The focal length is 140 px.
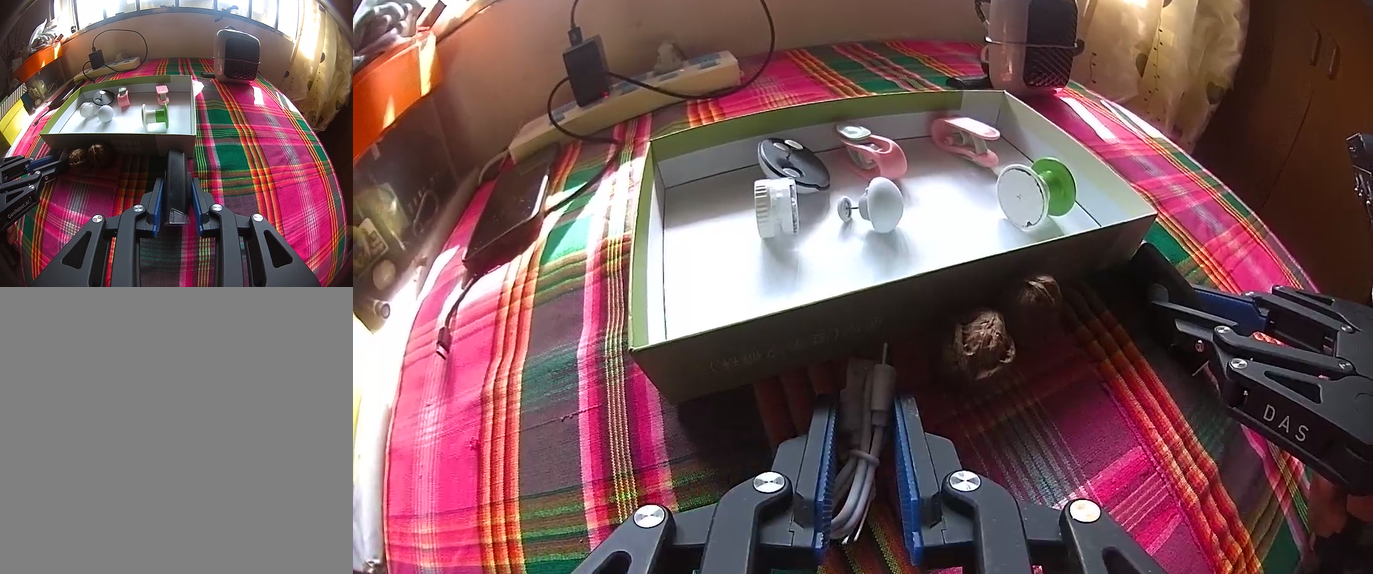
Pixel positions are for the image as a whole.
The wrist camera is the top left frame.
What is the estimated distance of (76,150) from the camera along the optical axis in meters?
0.12

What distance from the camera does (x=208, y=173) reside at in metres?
0.14

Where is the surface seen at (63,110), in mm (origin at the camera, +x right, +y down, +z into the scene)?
(-215, -72, 187)

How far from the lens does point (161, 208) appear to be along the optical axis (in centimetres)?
9.9

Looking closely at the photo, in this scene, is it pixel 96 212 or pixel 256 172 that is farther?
pixel 256 172

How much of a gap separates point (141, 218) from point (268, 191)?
131 mm

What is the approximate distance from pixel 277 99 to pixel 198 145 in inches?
10.79

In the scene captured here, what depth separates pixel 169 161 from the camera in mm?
119

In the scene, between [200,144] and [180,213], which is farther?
[200,144]

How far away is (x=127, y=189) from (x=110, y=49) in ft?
1.82

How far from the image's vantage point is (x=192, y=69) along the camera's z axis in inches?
13.41

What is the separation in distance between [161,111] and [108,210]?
4.97 inches

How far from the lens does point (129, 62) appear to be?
0.35 metres

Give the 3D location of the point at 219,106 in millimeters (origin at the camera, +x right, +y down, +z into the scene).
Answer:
(75, -71, 214)

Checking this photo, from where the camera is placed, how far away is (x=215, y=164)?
0.14m

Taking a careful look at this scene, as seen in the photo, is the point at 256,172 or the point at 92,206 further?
the point at 256,172

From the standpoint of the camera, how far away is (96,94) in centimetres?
20.9
